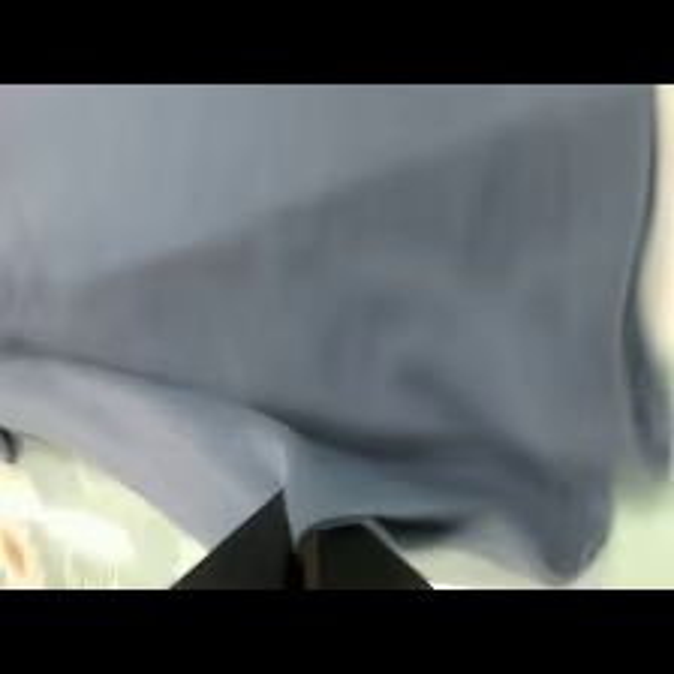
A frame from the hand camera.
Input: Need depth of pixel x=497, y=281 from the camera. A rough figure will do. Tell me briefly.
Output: About 216 mm from the camera.
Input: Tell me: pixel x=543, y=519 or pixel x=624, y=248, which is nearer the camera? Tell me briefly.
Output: Closer: pixel x=624, y=248
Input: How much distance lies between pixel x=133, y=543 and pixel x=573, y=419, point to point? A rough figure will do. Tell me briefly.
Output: ~308 mm
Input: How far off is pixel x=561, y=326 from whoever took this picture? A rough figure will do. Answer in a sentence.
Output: It's 207 mm away.
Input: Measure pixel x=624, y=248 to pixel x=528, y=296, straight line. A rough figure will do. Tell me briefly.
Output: approx 31 mm
